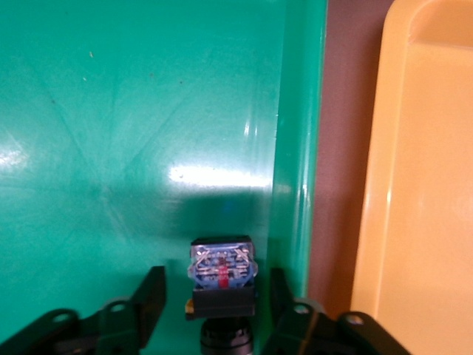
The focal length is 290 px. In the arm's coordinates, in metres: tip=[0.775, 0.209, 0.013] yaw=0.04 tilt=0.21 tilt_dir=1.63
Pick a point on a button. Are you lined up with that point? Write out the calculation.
Button: at (222, 270)
Going straight down, the gripper lands at: (219, 282)
Gap right in the image ≈ 0.002 m
Gap up in the image ≈ 0.010 m
Image right, in the arm's axes = (cos(yaw), sin(yaw)) = (cos(0.04), sin(0.04)) = (0.999, 0.040)
Image up, in the arm's axes = (-sin(yaw), cos(yaw)) = (-0.040, 0.999)
Move = gap right · image right + gap up · image up = 0.002 · (0.999, 0.040) + 0.010 · (-0.040, 0.999) = (0.002, 0.010) m
Target = tip + move = (0.775, 0.209) + (0.002, 0.010) = (0.777, 0.219) m
Distance to move = √(0.002² + 0.010²) = 0.010 m
Lined up (within 0.02 m)? 0.010 < 0.02, so yes
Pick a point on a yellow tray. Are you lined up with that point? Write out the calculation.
Yellow tray: at (421, 186)
Going straight down, the gripper lands at: (219, 282)
Gap right in the image ≈ 0.128 m
Gap up in the image ≈ 0.055 m
Image right, in the arm's axes = (cos(yaw), sin(yaw)) = (cos(0.04), sin(0.04)) = (0.999, 0.040)
Image up, in the arm's axes = (-sin(yaw), cos(yaw)) = (-0.040, 0.999)
Move = gap right · image right + gap up · image up = 0.128 · (0.999, 0.040) + 0.055 · (-0.040, 0.999) = (0.126, 0.060) m
Target = tip + move = (0.775, 0.209) + (0.126, 0.060) = (0.901, 0.269) m
Distance to move = √(0.126² + 0.060²) = 0.140 m
Lined up (within 0.02 m)? 0.140 ≥ 0.02, so no
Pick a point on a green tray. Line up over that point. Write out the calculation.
Green tray: at (111, 148)
Going straight down, the gripper lands at: (219, 282)
Gap right in the image ≈ -0.070 m
Gap up in the image ≈ 0.081 m
Image right, in the arm's axes = (cos(yaw), sin(yaw)) = (cos(0.04), sin(0.04)) = (0.999, 0.040)
Image up, in the arm's axes = (-sin(yaw), cos(yaw)) = (-0.040, 0.999)
Move = gap right · image right + gap up · image up = -0.070 · (0.999, 0.040) + 0.081 · (-0.040, 0.999) = (-0.073, 0.078) m
Target = tip + move = (0.775, 0.209) + (-0.073, 0.078) = (0.702, 0.287) m
Distance to move = √((-0.073)² + 0.078²) = 0.107 m
Lined up before moving (within 0.02 m)? 0.107 ≥ 0.02, so no
